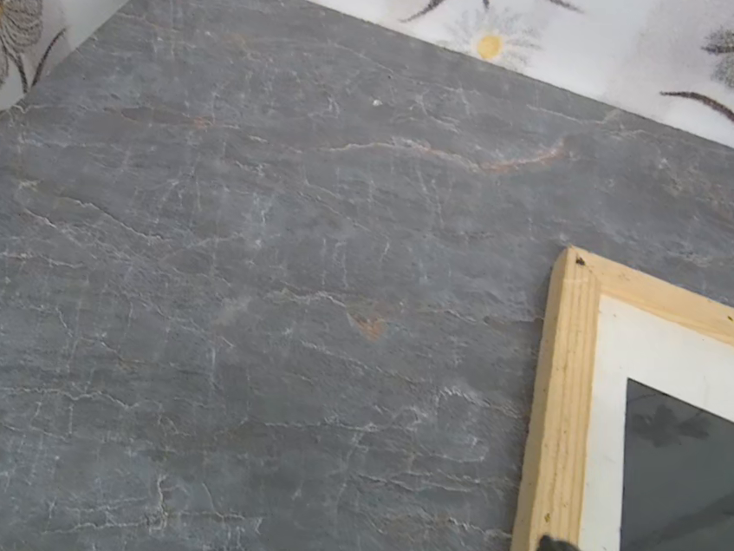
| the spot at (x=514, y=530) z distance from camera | 29.6cm |
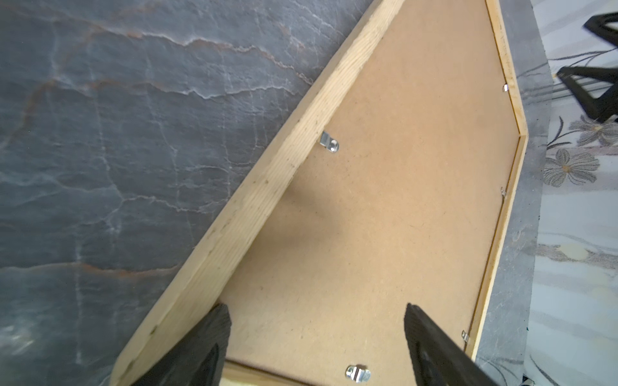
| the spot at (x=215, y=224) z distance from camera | 10.5cm |
